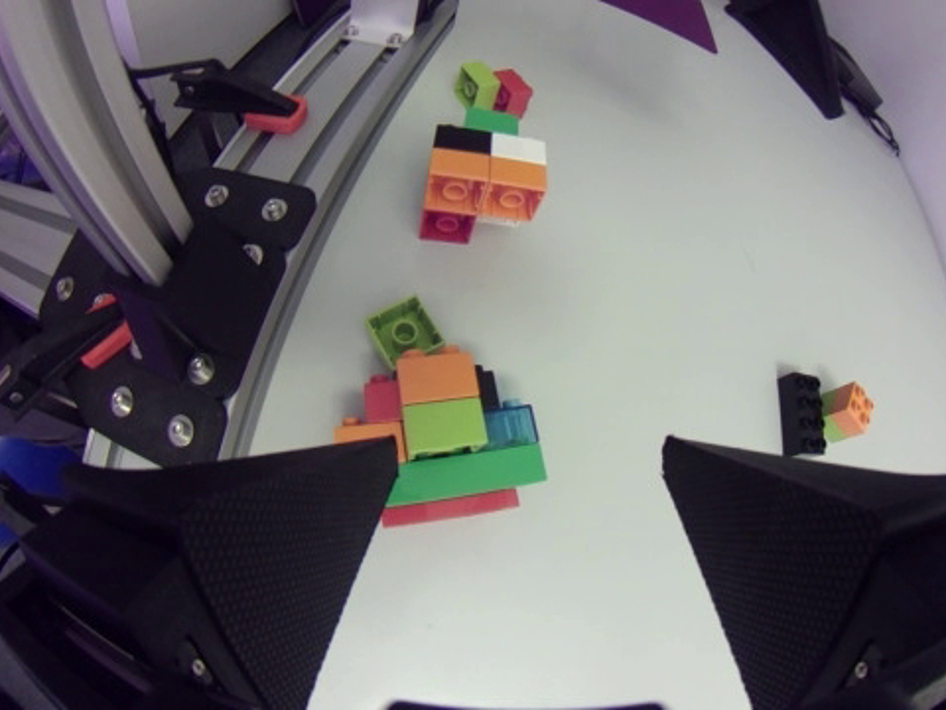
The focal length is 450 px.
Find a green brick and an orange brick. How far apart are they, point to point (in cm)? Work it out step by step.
Green brick: at (403, 332), depth: about 22.9 cm
Orange brick: at (432, 375), depth: about 17.7 cm
Offset across the image: about 3.3 cm
Depth offset = 22.9 - 17.7 = 5.2 cm
Distance = sqrt(offset across the image^2 + depth offset^2) = sqrt(3.3^2 + 5.2^2) = 6.2 cm
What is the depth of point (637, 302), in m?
0.299
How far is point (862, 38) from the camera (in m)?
0.794
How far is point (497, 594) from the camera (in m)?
0.204
